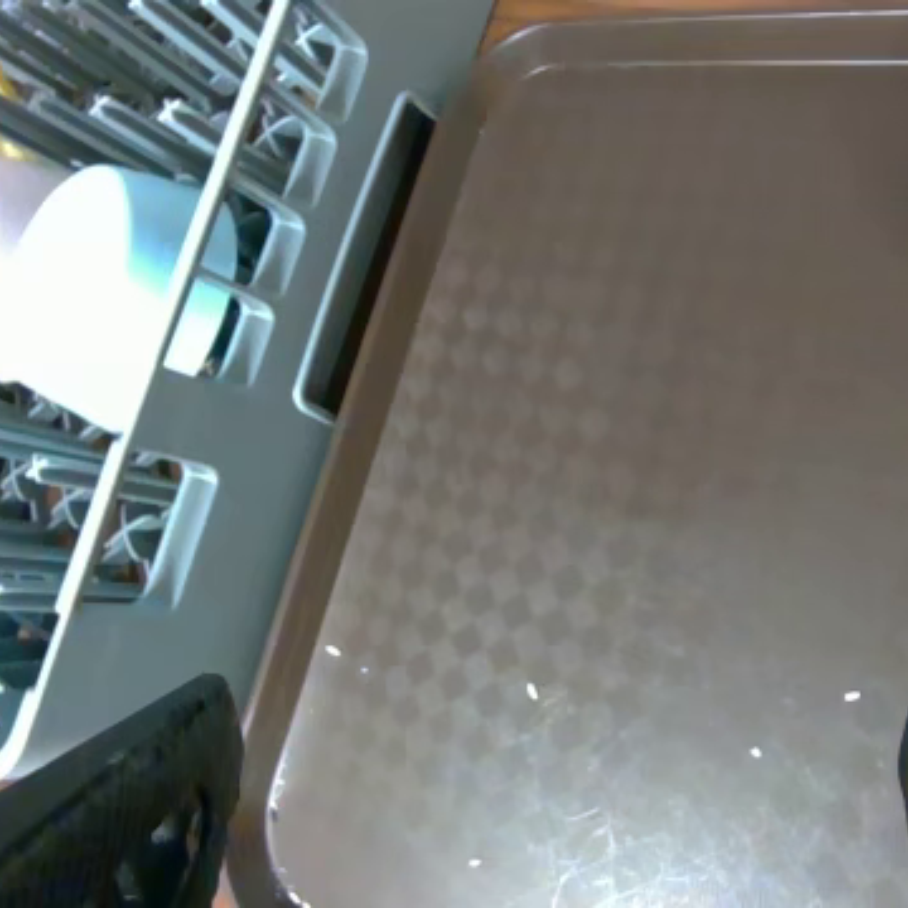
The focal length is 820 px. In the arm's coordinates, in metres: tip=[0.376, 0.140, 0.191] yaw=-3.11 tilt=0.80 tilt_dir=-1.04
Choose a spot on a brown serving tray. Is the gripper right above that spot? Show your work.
Brown serving tray: pixel (760, 442)
Going straight down, the gripper lands at: (830, 692)
Gap right in the picture ≈ -0.017 m
Gap up in the picture ≈ 0.085 m
Picture right, in the arm's axes = (cos(yaw), sin(yaw)) = (cos(-3.11), sin(-3.11)) = (-1.000, -0.032)
Picture up, in the arm's axes = (-sin(yaw), cos(yaw)) = (0.032, -1.000)
Move = gap right × picture right + gap up × picture up = -0.017 × (-1.000, -0.032) + 0.085 × (0.032, -1.000) = (0.020, -0.084) m
Goal = tip + move = (0.376, 0.140) + (0.020, -0.084) = (0.396, 0.056) m
Length of the move = √(0.020² + (-0.084)²) = 0.086 m
Lined up (within 0.02 m)? 0.086 ≥ 0.02, so no
